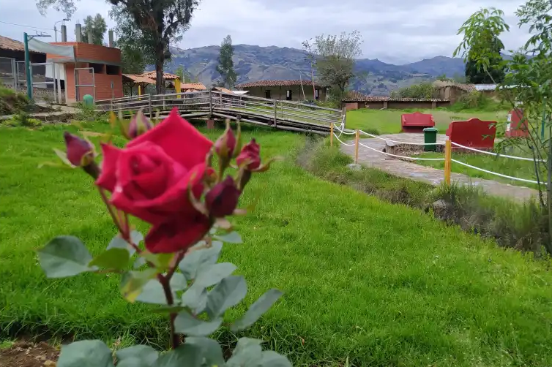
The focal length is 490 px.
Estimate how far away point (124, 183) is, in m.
0.32
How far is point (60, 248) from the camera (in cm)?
36.7
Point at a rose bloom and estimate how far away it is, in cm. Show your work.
Position in the image: (160, 181)
Opposite edges: (151, 129), (170, 251)
Size in pixels = sqrt((170 - 151)**2 + (251 - 129)**2) = 123 px
Actual size ~ 8.5 cm
Depth = focal length * actual size / size in pixels = 490 * 8.5 / 123 = 33.9 cm
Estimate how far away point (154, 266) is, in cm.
34.1
